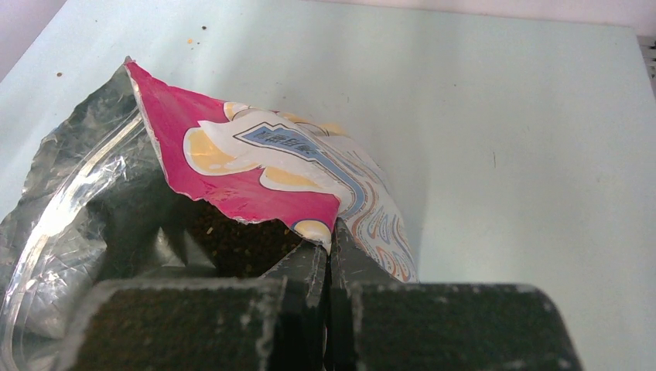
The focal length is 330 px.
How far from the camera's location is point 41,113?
1.835 feet

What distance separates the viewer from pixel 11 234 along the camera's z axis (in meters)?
0.171

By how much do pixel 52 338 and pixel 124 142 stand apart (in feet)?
0.351

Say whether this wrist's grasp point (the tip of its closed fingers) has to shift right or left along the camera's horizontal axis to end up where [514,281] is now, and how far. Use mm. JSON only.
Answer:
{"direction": "right", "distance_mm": 226}

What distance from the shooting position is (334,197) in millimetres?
130

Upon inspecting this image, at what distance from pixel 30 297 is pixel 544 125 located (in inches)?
23.82

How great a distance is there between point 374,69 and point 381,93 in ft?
0.183

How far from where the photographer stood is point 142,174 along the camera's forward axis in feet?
0.582

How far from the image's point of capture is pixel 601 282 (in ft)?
1.319

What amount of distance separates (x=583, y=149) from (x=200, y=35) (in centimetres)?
67.5

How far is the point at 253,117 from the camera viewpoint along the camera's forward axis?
0.144 metres

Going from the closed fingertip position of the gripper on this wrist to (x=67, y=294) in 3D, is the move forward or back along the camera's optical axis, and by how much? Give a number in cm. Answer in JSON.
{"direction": "forward", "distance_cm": 2.1}

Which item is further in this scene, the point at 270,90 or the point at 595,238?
the point at 270,90

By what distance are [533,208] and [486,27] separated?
0.356 metres

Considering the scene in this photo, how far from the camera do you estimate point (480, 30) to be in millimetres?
599

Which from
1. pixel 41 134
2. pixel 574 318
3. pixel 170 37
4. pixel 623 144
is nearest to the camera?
pixel 574 318

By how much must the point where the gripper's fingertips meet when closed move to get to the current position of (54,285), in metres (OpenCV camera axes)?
(-0.142, 0.034, 0.020)

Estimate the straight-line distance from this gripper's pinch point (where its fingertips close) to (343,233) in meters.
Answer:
0.029

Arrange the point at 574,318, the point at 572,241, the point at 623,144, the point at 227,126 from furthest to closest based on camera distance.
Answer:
the point at 623,144
the point at 572,241
the point at 574,318
the point at 227,126

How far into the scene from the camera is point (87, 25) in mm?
654

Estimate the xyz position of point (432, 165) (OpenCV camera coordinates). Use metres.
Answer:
(0.148, -0.032, 0.483)

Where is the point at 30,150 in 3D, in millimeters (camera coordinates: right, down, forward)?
(-479, -59, 526)

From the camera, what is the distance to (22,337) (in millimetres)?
170

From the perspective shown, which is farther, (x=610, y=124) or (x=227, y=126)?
(x=610, y=124)

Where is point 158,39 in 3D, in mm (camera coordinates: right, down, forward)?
(-328, -282, 627)

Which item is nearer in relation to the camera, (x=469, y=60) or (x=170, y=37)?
(x=469, y=60)

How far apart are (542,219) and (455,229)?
0.118m
